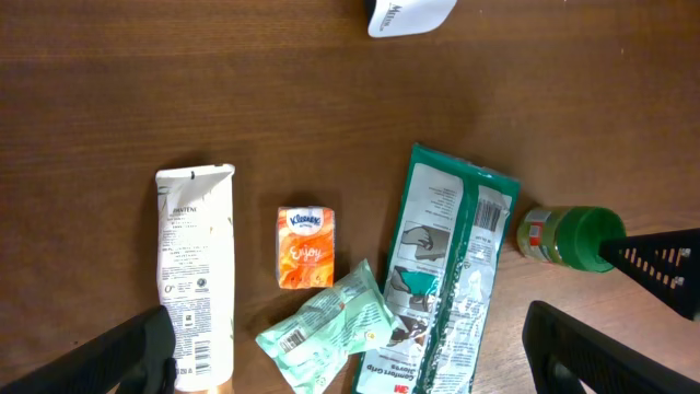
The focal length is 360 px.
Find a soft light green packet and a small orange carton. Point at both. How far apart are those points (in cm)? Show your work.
Soft light green packet: pixel (341, 324), depth ≈ 33.1 cm
Small orange carton: pixel (304, 223), depth ≈ 33.4 cm
Gap in the image plane ≈ 10.0 cm
Depth gap = 33.4 − 33.1 = 0.3 cm
Distance = √(gap in the image plane² + depth gap²) = √(10.0² + 0.3²) = 10.0 cm
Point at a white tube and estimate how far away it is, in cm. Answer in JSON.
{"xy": [195, 200], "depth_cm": 30.5}
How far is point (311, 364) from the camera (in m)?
0.33
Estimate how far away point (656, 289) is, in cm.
27.1
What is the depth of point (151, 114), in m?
0.33
